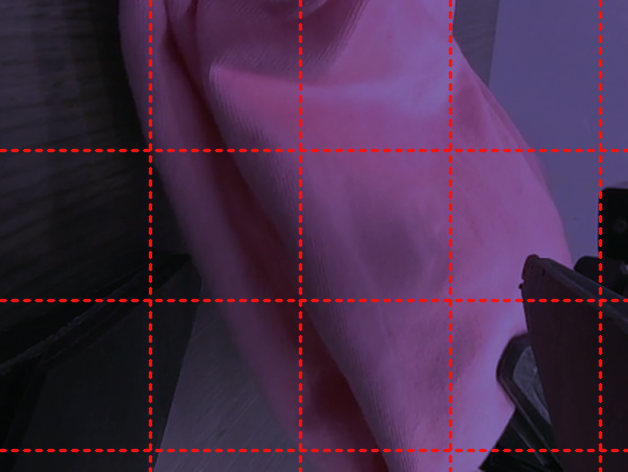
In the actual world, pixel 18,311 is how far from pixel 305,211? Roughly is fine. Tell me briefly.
Roughly 6 cm.
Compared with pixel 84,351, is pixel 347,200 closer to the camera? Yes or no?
no
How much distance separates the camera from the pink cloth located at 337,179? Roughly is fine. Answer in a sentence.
It's about 13 cm away.
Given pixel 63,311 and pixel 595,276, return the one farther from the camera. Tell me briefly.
Looks like pixel 595,276.
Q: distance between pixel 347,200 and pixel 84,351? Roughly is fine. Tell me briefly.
Just about 6 cm.
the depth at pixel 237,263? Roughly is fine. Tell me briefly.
13 cm from the camera.
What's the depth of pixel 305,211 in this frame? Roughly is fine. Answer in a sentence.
It's about 12 cm away.
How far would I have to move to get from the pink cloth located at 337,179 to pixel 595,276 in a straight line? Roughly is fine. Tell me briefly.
Estimated: 18 cm.
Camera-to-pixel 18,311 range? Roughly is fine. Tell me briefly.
Somewhere near 11 cm.
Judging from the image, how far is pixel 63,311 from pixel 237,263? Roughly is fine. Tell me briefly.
approx 4 cm
